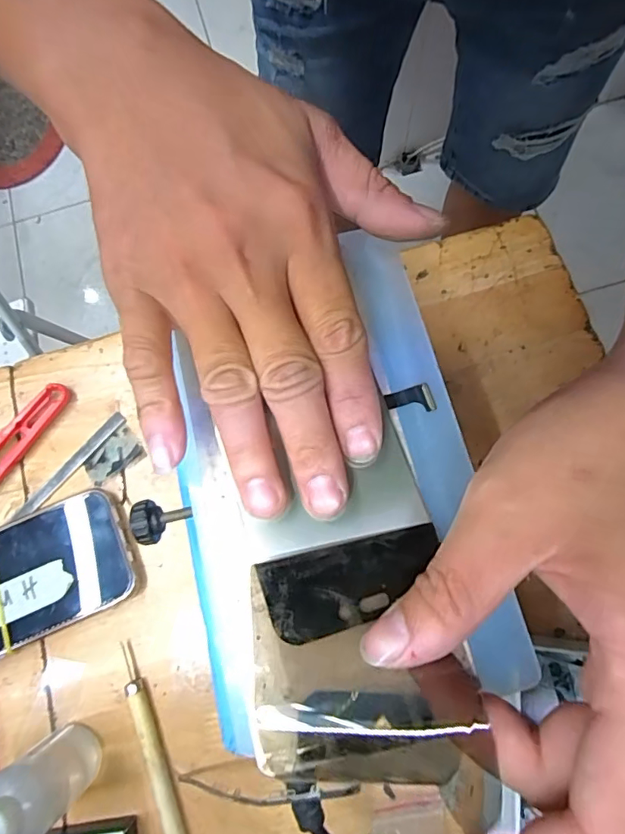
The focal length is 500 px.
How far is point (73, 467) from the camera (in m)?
0.338
